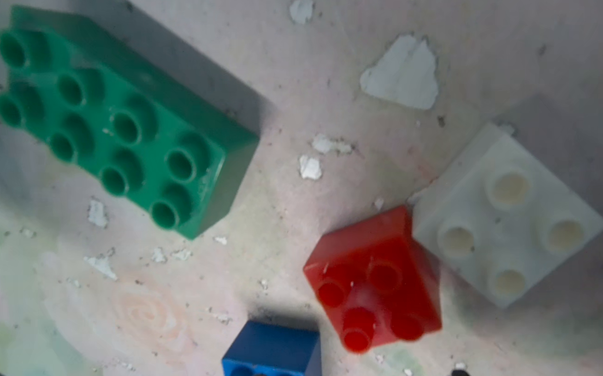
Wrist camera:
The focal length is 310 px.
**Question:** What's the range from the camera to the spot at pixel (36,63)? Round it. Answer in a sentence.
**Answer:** The distance from the camera to the spot at pixel (36,63) is 9 cm.

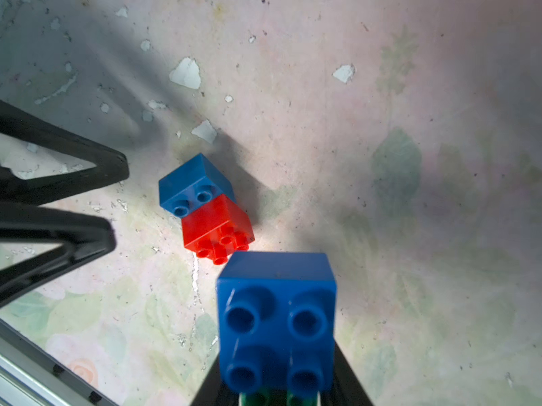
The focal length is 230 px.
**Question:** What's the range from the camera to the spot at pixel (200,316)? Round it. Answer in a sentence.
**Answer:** The distance from the camera to the spot at pixel (200,316) is 18 cm.

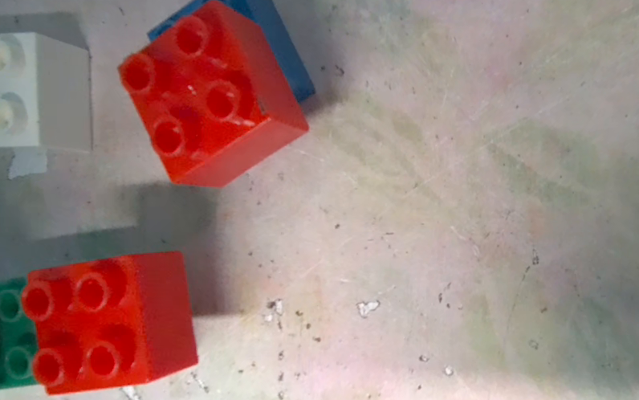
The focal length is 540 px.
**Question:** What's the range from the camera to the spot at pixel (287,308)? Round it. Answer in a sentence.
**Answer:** The distance from the camera to the spot at pixel (287,308) is 18 cm.

